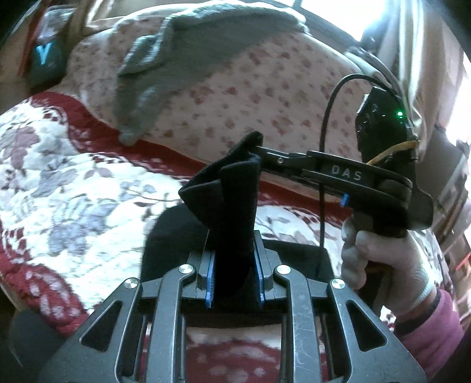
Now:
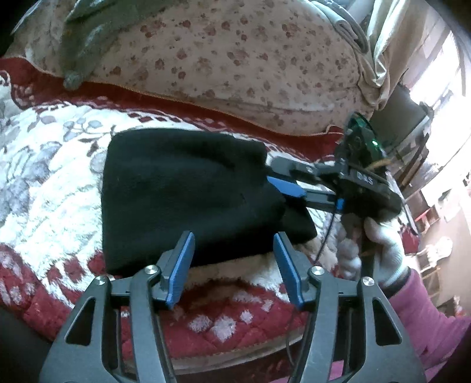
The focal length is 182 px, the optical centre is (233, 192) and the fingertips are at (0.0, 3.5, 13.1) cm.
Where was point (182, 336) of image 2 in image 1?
[200, 377]
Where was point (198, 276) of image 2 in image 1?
[225, 335]
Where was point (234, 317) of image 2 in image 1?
[248, 370]
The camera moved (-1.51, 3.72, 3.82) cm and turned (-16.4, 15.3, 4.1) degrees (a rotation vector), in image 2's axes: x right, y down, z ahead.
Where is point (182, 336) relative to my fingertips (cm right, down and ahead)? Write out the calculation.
In image 1: (200, 377)
Lens distortion: too large to triangulate
Estimated depth ~ 13.5 cm
Right of the camera ~ -5.1 cm
Down from the camera ~ 14.5 cm
Offset = (right, down, depth) - fingertips = (-5.1, 14.5, 13.5) - (0.0, 3.5, 13.1) = (-5.1, 11.0, 0.4) cm
If I closed now, would that point be between the fingertips? no
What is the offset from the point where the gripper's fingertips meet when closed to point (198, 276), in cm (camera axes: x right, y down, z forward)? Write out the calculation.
In image 1: (225, 335)
Lens distortion: too large to triangulate
Estimated depth ~ 17.7 cm
Right of the camera ~ -3.7 cm
Down from the camera ~ 8.9 cm
Offset = (right, down, depth) - fingertips = (-3.7, 8.9, 17.7) - (0.0, 3.5, 13.1) = (-3.7, 5.4, 4.6) cm
If I closed now, would that point be between the fingertips? no
